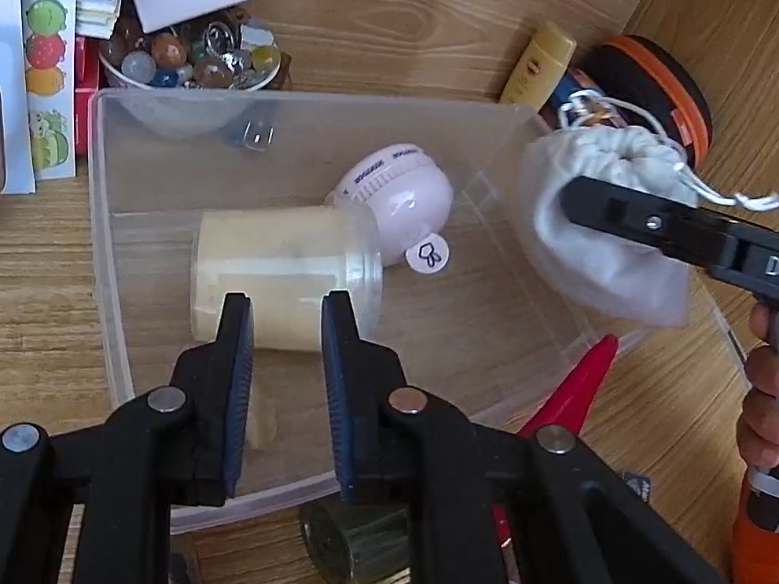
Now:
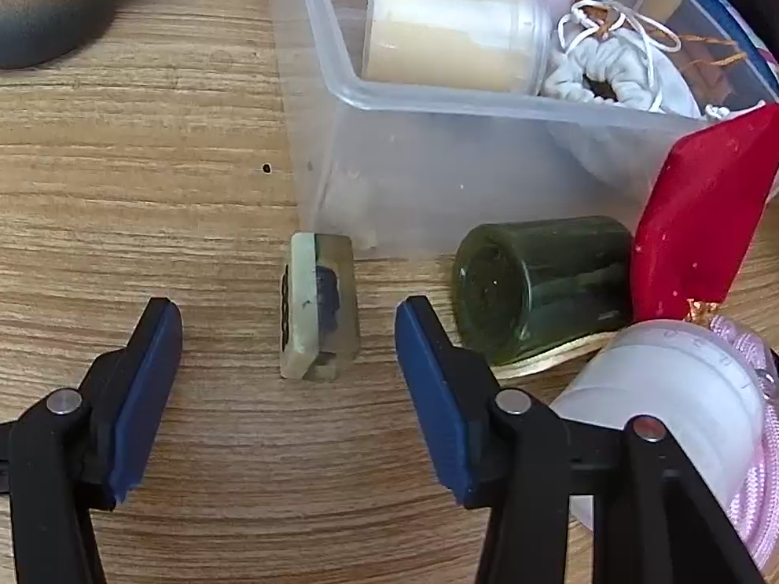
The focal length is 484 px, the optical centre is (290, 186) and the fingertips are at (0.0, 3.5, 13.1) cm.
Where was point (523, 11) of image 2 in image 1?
[351, 259]
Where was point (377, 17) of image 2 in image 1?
[200, 286]
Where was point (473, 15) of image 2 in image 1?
[298, 273]
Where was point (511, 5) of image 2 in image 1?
[337, 257]
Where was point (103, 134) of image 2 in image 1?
out of view
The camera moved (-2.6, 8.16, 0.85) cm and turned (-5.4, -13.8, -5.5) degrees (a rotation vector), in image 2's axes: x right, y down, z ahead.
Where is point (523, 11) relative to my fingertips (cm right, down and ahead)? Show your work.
Match in image 1: (351, 259)
Lens distortion: too large to triangulate
Estimated depth ≈ 15.0 cm
Right of the camera ≈ 8.3 cm
Down from the camera ≈ -6.2 cm
Offset = (right, down, depth) - fingertips = (8.3, -6.2, 15.0) - (0.0, 3.5, 13.1) = (8.3, -9.7, 1.9) cm
If I closed now, would that point be between the fingertips? no
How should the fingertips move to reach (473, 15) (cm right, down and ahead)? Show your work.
Match in image 1: (298, 273)
Lens distortion: too large to triangulate
Estimated depth ≈ 15.5 cm
Right of the camera ≈ 6.5 cm
Down from the camera ≈ -6.0 cm
Offset = (right, down, depth) - fingertips = (6.5, -6.0, 15.5) - (0.0, 3.5, 13.1) = (6.5, -9.5, 2.4) cm
If I closed now, would that point be between the fingertips? no
